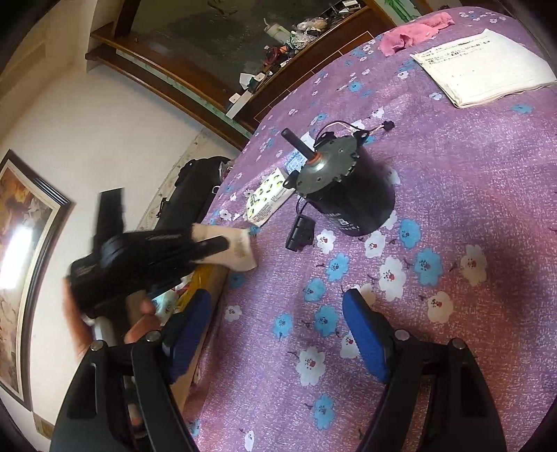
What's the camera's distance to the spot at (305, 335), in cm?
14.4 cm
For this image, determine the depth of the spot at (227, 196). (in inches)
19.6 in
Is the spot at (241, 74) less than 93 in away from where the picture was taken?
Yep
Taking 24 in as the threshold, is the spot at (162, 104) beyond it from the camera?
Yep
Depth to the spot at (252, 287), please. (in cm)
22.8 cm
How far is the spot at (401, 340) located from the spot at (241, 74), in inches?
59.4 in
